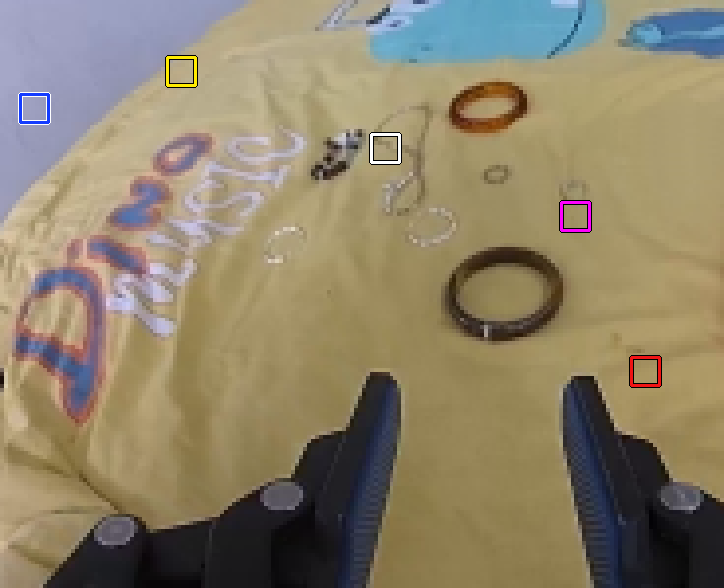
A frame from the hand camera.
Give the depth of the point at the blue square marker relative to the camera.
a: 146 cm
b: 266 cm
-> a: 146 cm
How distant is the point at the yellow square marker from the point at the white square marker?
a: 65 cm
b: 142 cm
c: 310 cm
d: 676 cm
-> a: 65 cm
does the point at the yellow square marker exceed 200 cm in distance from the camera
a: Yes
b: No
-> b: No
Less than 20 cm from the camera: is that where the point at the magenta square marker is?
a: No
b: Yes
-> a: No
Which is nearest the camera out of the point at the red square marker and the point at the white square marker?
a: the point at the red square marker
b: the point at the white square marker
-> a: the point at the red square marker
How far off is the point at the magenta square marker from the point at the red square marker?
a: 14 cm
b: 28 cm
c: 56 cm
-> a: 14 cm
